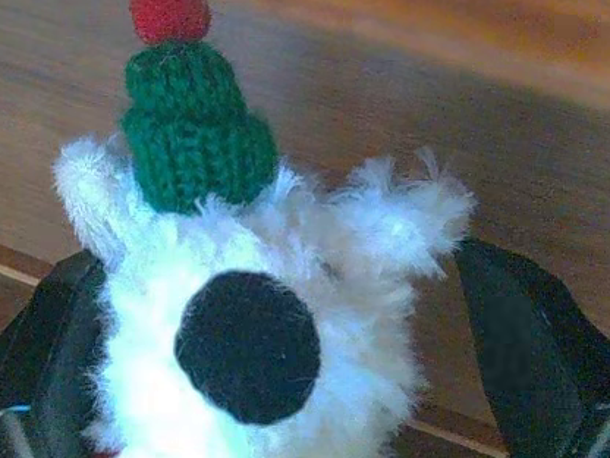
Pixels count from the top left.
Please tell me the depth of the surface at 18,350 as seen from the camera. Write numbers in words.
Seventy-five millimetres
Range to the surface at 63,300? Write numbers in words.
Eighty-four millimetres
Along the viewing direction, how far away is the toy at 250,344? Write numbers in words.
Seventy-three millimetres
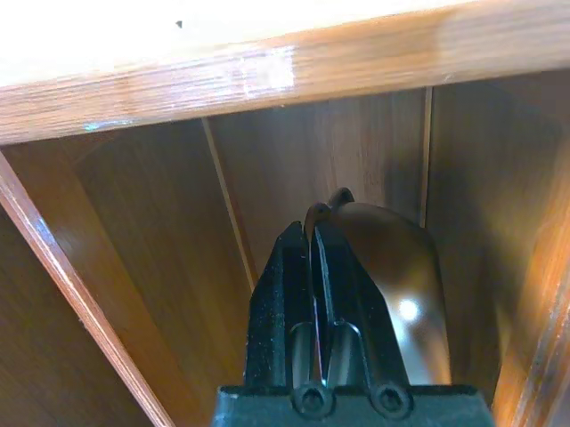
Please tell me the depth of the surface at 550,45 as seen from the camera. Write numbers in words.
Sixty-five millimetres
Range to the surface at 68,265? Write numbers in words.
One hundred twenty-three millimetres
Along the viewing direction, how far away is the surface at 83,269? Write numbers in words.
One hundred twenty-nine millimetres
